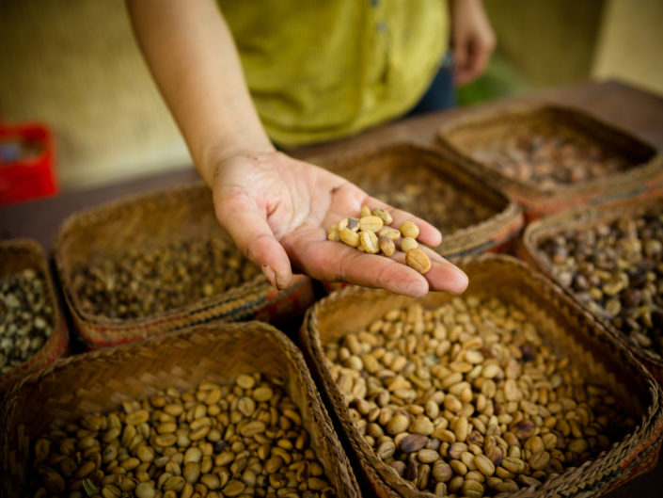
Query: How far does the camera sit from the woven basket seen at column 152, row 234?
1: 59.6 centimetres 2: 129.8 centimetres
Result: 1
